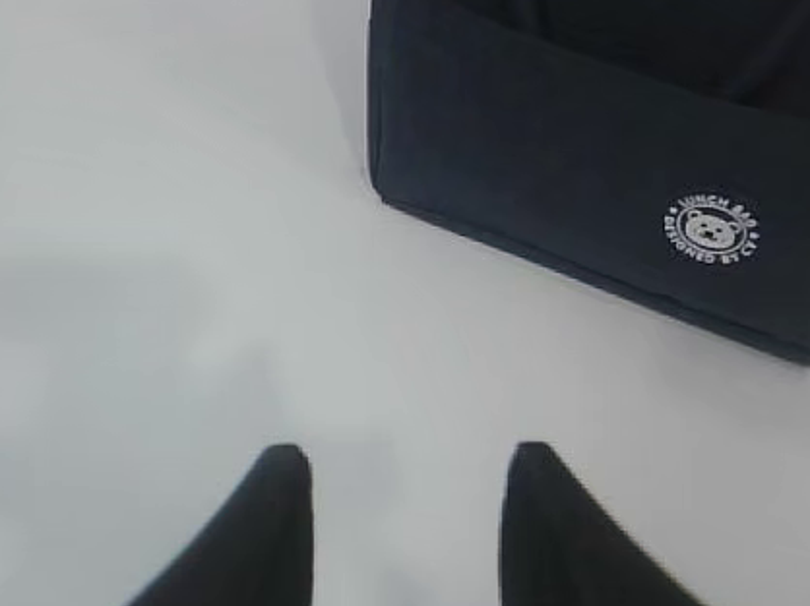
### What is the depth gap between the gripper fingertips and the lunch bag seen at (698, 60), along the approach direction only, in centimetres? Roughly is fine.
Approximately 19 cm.

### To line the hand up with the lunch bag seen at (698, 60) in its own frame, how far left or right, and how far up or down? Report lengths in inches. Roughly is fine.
Right by 4 in, up by 1 in.

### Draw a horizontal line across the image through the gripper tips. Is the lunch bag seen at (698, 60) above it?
Yes.

